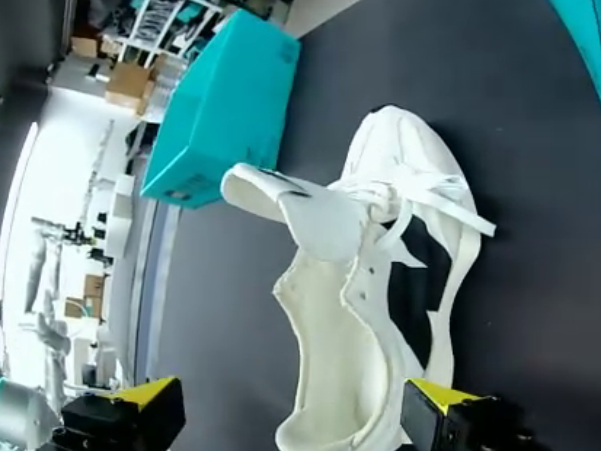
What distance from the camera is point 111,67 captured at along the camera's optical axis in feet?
12.152

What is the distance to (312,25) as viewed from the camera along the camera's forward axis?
86.88 inches

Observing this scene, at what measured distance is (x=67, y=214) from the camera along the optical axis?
323.8 centimetres

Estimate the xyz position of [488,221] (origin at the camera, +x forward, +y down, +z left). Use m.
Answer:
(0.190, -0.007, -0.134)

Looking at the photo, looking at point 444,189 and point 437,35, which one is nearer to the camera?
point 444,189

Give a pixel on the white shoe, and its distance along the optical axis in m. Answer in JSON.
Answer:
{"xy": [368, 307], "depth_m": 0.154}

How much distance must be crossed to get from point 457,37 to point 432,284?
10.71 inches

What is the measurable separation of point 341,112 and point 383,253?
0.849 feet

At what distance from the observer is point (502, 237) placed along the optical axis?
0.631ft

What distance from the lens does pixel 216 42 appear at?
518 mm

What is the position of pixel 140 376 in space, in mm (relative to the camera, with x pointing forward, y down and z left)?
(1010, 592, 658)

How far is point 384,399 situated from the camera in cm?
15.1

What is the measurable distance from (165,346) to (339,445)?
0.724 metres

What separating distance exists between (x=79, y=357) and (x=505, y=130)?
4620 mm

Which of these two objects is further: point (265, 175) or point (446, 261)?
point (446, 261)

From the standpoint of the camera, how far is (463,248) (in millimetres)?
198

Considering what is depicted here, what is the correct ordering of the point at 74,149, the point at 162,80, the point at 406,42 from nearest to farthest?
the point at 406,42, the point at 162,80, the point at 74,149

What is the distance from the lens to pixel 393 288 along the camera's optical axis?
0.562 ft
